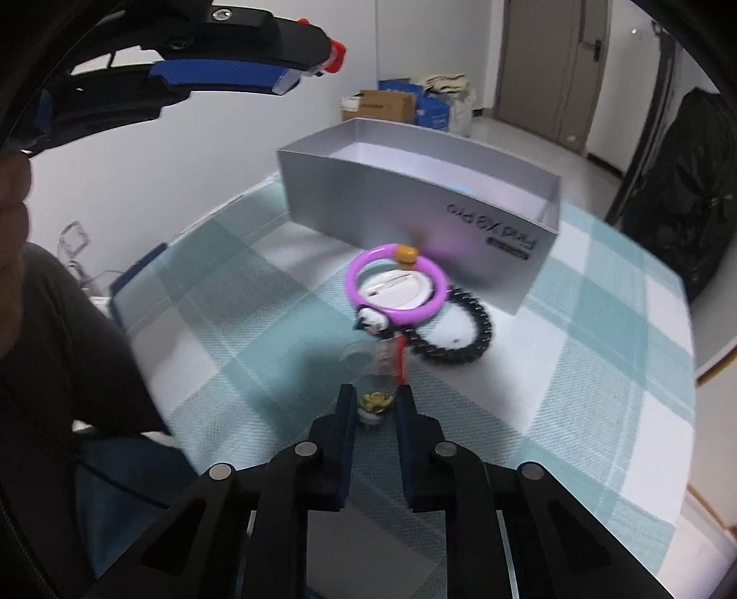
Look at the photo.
Input: Find the depth of point <595, 426>.
Output: About 11.1 centimeters.
Input: Give me the difference in range between point <535, 114> and point <177, 252>, the first being farther.
Output: Depth difference is 138.3 centimeters.
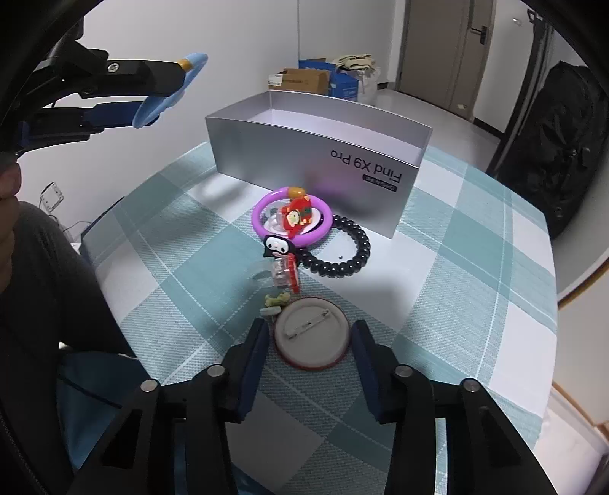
Input: Find the depth of point <357, 126>.
Output: About 19.9 centimeters.
Input: Give me the difference in range between point <261, 94> and point <490, 306>, the first being farther.
Output: Depth difference is 7.0 centimeters.
